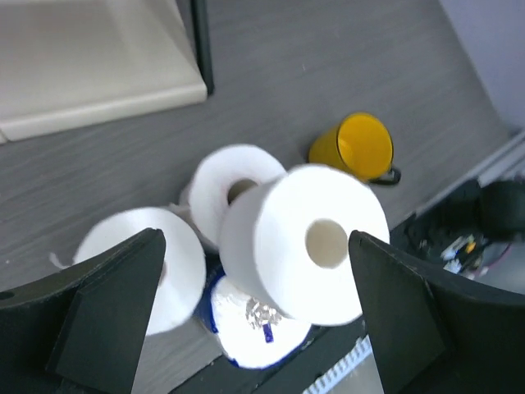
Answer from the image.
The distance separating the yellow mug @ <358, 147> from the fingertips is 37 centimeters.
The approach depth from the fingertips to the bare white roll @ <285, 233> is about 4 centimeters.
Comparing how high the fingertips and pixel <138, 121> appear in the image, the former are lower.
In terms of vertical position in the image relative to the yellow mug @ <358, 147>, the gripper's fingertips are further down.
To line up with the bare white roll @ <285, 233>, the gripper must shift right.
